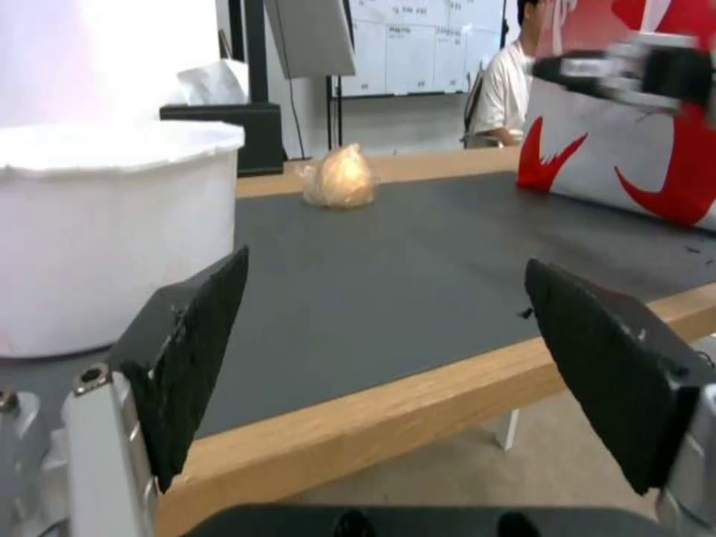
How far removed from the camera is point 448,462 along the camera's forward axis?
1.22 metres

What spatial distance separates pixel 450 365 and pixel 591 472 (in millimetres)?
1271

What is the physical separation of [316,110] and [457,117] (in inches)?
54.76

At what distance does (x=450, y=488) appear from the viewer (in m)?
1.14

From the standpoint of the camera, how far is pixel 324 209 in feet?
1.61

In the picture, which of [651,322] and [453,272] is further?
[453,272]

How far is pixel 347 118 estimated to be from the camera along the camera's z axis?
3.08 m

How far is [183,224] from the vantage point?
0.24 m

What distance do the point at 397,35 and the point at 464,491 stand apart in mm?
2678

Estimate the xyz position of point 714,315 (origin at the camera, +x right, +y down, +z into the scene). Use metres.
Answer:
(0.293, 0.027, 0.294)

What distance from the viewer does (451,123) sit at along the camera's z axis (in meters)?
3.45

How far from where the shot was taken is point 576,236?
409 millimetres

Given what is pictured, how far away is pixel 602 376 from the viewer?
0.09 m

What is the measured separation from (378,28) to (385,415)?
3087mm

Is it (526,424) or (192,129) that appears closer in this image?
(192,129)

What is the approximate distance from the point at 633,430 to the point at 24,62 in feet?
2.89

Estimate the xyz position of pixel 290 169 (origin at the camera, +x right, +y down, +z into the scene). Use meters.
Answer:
(-0.130, -0.150, 0.717)

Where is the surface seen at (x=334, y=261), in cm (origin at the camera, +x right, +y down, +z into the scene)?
(-2.1, -0.7, 35.7)

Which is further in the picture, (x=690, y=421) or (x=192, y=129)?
(x=192, y=129)

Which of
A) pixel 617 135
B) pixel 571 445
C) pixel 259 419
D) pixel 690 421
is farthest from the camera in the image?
pixel 571 445

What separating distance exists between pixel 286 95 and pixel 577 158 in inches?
102.53

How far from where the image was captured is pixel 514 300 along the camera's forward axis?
0.29 metres

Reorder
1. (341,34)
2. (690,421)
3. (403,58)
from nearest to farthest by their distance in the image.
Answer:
(690,421) < (341,34) < (403,58)
